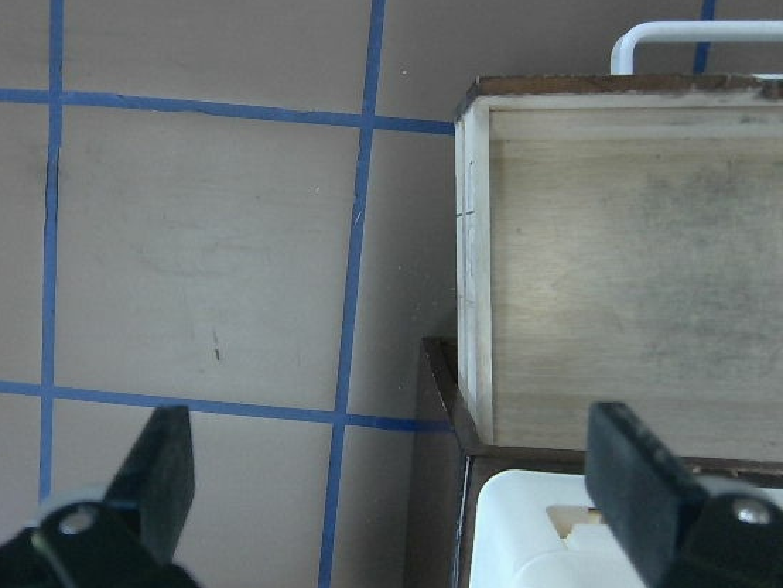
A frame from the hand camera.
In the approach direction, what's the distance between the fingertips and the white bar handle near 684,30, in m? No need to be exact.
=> 0.22 m
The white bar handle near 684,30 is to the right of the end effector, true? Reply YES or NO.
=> YES
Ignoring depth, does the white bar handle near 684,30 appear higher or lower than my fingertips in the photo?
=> higher
